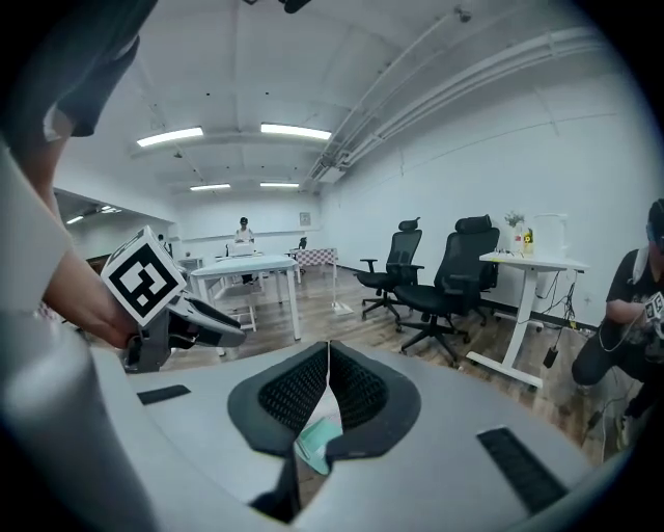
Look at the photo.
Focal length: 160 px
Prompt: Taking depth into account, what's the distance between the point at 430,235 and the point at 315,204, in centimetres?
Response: 479.2 centimetres

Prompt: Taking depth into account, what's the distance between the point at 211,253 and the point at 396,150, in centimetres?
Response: 642.1 centimetres

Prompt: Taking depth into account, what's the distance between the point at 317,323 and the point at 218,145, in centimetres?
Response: 435.1 centimetres

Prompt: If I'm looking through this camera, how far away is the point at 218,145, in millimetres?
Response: 2679 millimetres

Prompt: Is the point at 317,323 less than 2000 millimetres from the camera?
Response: yes

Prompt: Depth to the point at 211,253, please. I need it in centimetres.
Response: 493.4 centimetres

